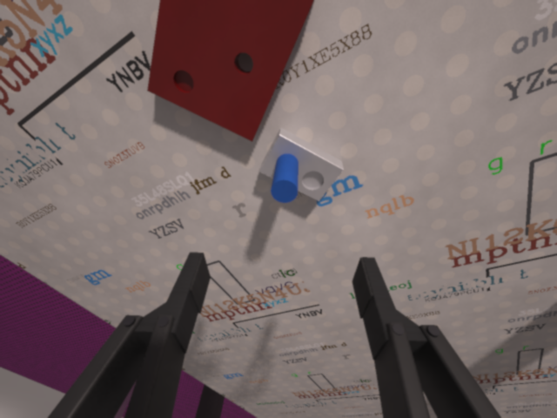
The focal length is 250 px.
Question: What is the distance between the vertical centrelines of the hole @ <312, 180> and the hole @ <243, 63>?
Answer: approximately 0.102 metres

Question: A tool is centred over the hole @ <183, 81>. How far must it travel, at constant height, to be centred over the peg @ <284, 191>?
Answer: approximately 0.096 metres

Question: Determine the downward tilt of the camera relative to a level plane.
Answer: approximately 53 deg

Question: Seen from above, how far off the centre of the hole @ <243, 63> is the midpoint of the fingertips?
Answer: approximately 0.100 metres

